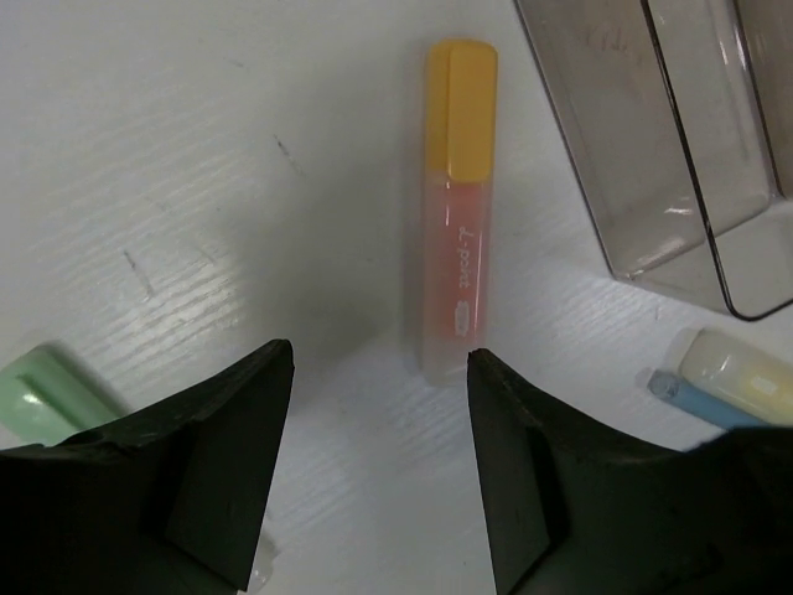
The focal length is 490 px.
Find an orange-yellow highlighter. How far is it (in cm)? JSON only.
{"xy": [456, 211], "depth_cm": 16.7}
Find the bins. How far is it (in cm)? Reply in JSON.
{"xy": [644, 161], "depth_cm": 18.4}
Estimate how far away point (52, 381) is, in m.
0.159
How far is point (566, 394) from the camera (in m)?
0.199
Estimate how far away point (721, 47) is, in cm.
18.0
